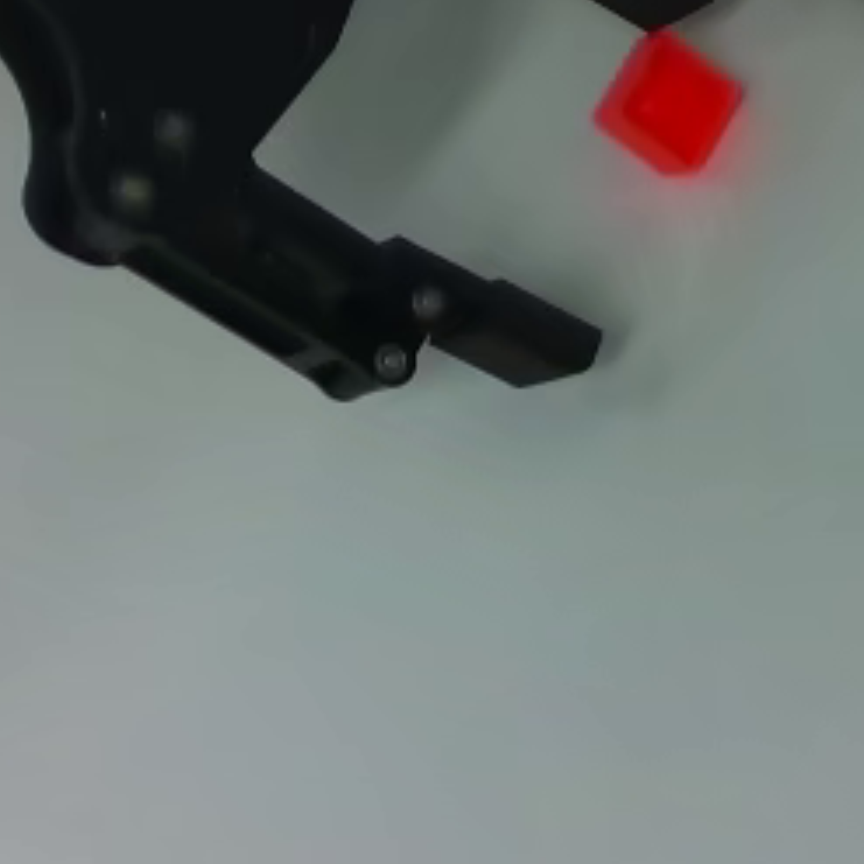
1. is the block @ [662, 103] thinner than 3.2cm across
Yes
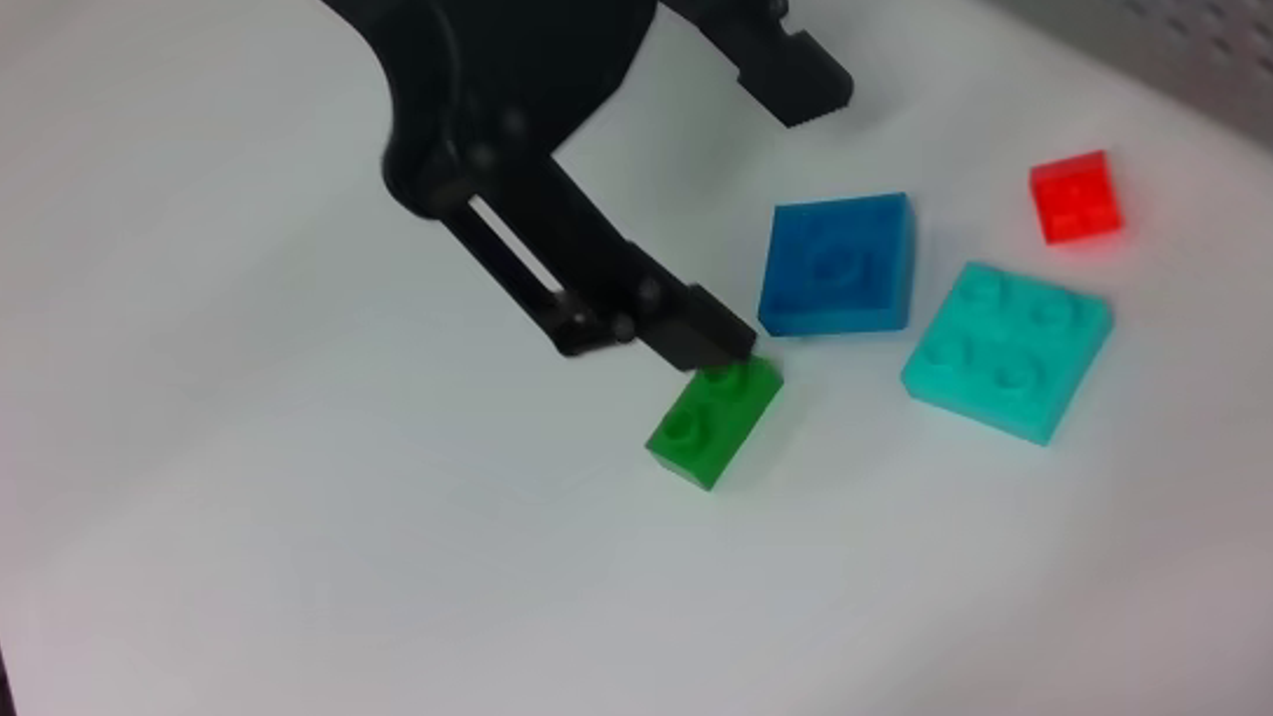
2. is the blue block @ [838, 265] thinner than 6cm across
Yes
